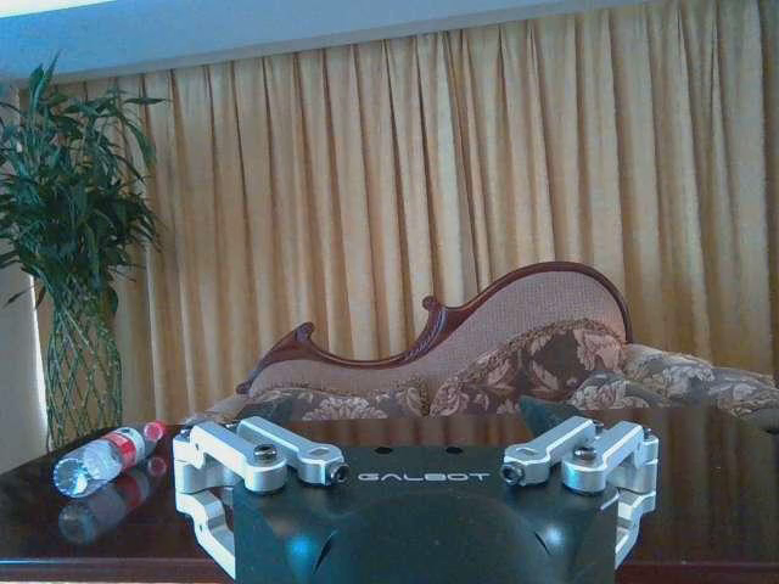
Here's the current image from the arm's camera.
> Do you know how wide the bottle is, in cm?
6.2
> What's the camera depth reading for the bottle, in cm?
68.5
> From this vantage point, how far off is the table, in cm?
55.7
